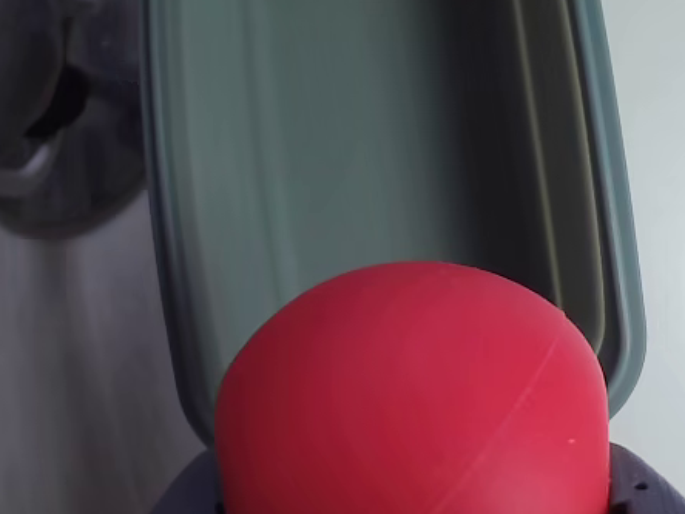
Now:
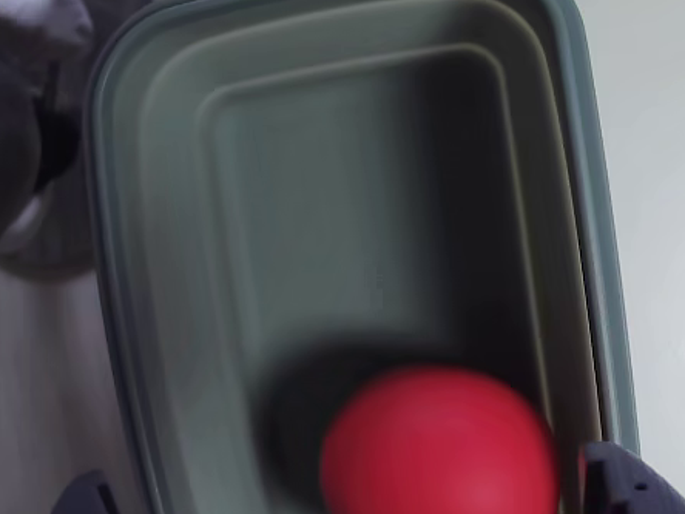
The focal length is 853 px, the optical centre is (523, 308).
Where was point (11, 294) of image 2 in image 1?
[15, 253]
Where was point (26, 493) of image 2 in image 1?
[24, 453]
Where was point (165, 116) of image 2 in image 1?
out of view
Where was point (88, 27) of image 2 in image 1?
out of view
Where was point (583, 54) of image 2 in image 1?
out of view
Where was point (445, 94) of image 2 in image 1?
out of view
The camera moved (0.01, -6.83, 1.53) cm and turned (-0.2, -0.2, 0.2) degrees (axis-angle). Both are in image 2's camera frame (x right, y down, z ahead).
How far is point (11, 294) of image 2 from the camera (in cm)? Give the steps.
Same point in image 1: (15, 253)
Lens distortion: too large to triangulate
Depth by eye ~ 116.1 cm
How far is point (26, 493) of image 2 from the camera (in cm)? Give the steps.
Same point in image 1: (24, 453)
Lens distortion: too large to triangulate
Depth by eye ~ 117.5 cm
